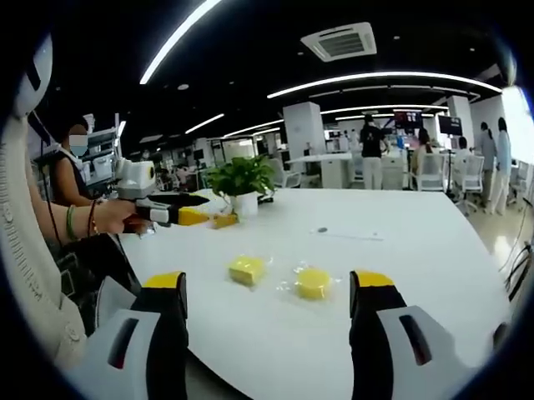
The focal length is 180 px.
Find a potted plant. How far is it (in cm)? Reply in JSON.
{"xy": [244, 178], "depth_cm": 86.7}
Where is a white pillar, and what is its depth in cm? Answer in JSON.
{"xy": [303, 120], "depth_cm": 537.7}
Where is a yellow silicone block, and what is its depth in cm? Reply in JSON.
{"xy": [312, 281], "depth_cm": 36.4}
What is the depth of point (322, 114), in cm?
582.4
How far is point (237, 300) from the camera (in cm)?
38.3
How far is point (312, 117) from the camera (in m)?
5.246
